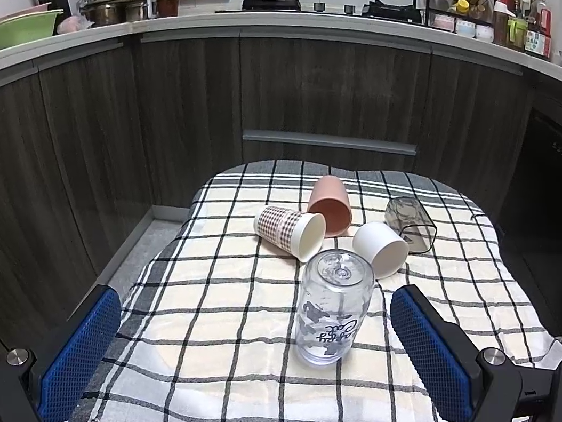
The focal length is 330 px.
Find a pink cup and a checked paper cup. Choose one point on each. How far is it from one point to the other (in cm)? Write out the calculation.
Pink cup: pixel (330, 204), depth ≈ 50.4 cm
Checked paper cup: pixel (290, 232), depth ≈ 44.9 cm
Offset across the image ≈ 7.8 cm
Depth offset = 50.4 - 44.9 = 5.5 cm
Distance = √(offset across the image² + depth offset²) = √(7.8² + 5.5²) = 9.5 cm
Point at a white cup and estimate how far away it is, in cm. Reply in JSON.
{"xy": [382, 249], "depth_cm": 40.6}
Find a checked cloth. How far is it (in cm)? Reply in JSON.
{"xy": [206, 313], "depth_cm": 38.8}
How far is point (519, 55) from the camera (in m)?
0.714
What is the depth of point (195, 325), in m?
0.370
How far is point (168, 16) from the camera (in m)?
1.290
